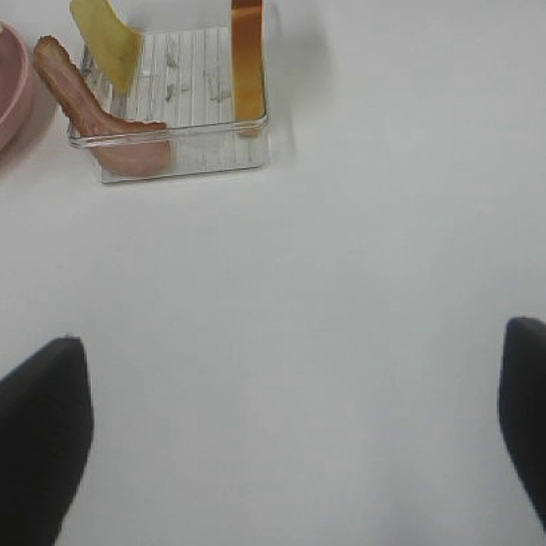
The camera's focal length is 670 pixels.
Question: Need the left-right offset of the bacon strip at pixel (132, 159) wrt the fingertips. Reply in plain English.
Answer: For the bacon strip at pixel (132, 159): 0.099 metres left.

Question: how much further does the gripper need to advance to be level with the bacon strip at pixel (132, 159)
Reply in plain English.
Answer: The bacon strip at pixel (132, 159): 0.341 metres.

